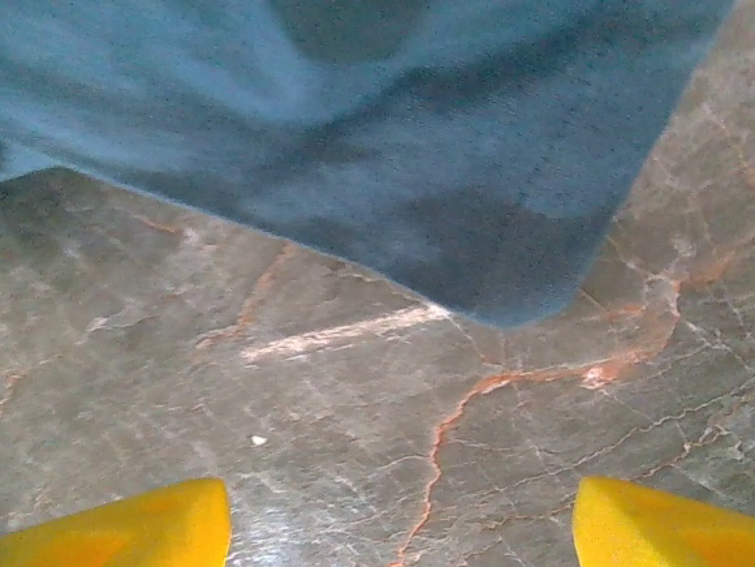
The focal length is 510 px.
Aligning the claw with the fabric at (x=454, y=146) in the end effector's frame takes 1.1 cm to the right and 5.7 cm up.
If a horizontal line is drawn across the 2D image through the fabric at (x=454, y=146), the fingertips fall below it.
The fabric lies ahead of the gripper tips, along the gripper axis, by 4.0 cm.
